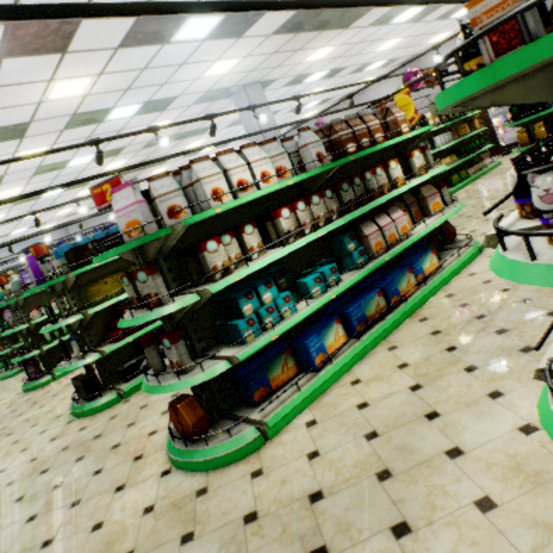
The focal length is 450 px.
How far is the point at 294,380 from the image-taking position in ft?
14.4

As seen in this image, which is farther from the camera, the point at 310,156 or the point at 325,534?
the point at 310,156

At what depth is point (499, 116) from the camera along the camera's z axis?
1655 centimetres

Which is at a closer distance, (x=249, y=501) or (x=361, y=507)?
(x=361, y=507)

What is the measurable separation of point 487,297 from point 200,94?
893 centimetres

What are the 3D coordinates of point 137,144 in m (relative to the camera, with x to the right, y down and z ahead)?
(-4.41, -4.21, 13.59)

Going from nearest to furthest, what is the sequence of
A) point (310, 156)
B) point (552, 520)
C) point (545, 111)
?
point (552, 520) → point (310, 156) → point (545, 111)

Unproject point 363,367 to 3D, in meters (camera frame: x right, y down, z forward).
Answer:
(0.81, 0.84, 4.43)

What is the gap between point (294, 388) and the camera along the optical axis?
420 centimetres

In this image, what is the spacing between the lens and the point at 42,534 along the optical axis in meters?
3.81

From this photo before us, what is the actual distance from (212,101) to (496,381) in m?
11.0

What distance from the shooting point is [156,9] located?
2071 millimetres

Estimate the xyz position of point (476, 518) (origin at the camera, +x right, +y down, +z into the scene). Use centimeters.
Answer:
(96, 116, 237)

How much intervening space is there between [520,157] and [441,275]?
13.3 feet

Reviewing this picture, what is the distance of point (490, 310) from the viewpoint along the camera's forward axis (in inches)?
179

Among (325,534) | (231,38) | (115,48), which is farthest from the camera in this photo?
(231,38)

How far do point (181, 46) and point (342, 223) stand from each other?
5298 millimetres

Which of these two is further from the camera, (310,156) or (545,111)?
(545,111)

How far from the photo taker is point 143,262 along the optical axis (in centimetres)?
388

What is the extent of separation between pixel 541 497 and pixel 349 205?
123 inches

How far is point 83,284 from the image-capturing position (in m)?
6.74

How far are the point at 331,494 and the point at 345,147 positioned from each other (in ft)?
11.5

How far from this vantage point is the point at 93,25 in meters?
5.80
